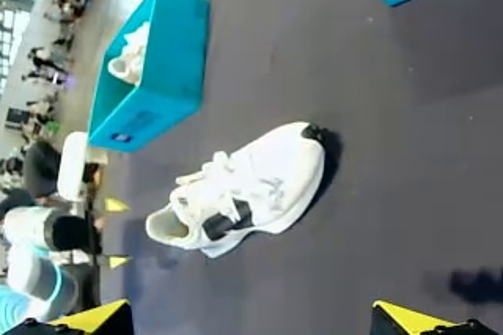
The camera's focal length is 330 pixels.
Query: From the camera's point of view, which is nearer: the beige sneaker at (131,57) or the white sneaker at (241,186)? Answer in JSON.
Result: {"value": "white sneaker"}
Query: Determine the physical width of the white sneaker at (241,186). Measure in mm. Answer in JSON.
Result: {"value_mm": 112}
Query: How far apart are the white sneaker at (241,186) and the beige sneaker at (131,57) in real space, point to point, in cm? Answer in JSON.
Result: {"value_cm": 57.0}
